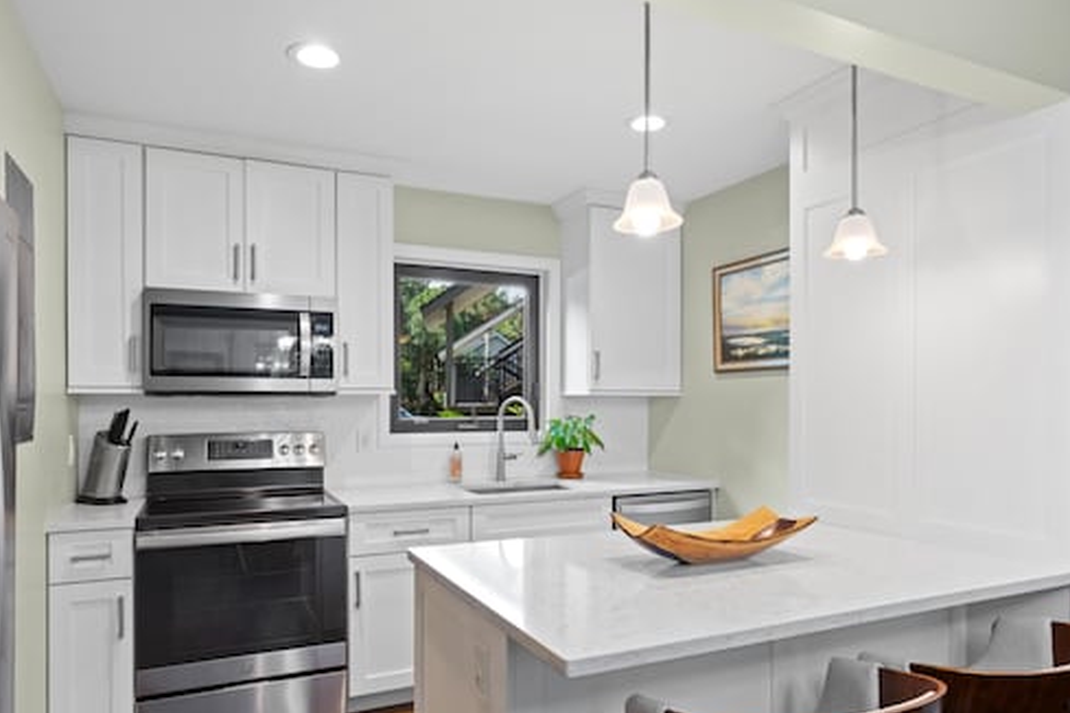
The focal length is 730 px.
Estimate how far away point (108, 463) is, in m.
2.96
